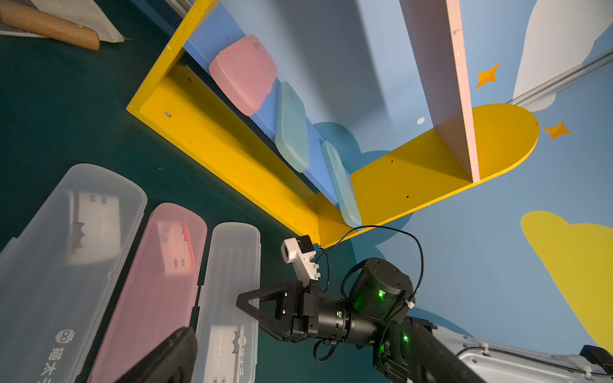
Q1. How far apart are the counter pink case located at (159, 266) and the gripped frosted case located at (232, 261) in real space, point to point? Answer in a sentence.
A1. The counter pink case located at (159, 266) and the gripped frosted case located at (232, 261) are 11 centimetres apart.

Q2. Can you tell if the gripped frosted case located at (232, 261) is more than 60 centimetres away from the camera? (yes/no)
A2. no

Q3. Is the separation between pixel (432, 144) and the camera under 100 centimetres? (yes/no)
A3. yes

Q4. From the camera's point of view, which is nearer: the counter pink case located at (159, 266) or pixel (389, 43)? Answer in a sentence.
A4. In the depth comparison of the counter pink case located at (159, 266) and pixel (389, 43), the closer one is the counter pink case located at (159, 266).

